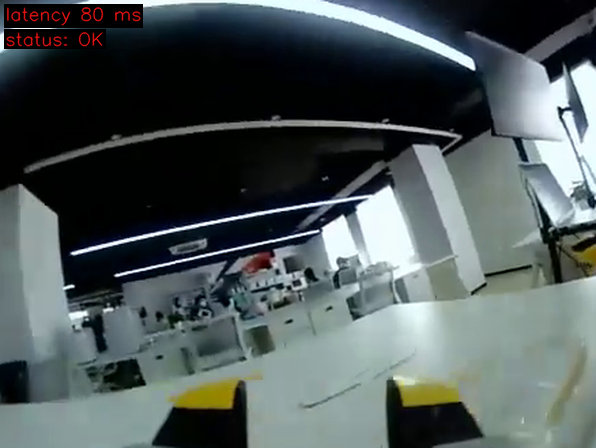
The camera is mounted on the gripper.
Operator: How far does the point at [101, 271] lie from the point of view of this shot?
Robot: about 4.69 m
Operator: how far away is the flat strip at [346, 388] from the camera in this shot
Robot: about 0.50 m
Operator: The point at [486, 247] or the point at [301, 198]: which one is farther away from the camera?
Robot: the point at [301, 198]
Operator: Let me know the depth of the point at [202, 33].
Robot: about 1.78 m
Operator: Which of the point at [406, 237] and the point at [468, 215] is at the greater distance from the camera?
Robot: the point at [406, 237]
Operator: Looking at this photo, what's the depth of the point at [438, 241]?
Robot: about 4.11 m
